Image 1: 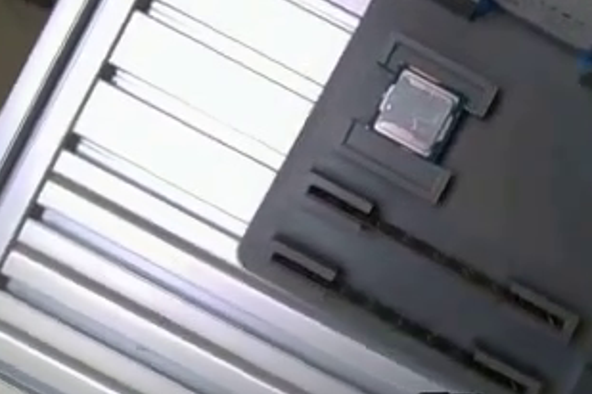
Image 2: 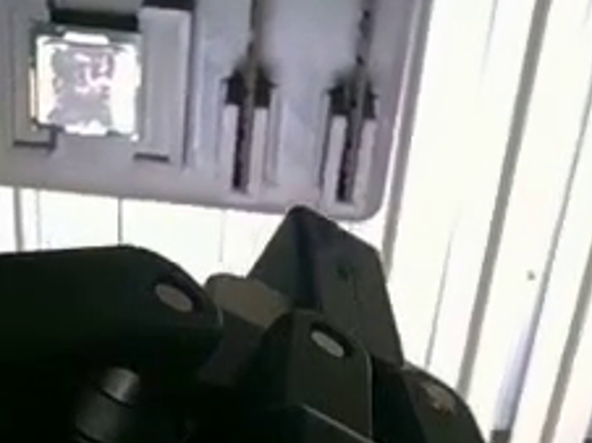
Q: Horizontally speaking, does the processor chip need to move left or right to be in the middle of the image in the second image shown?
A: right
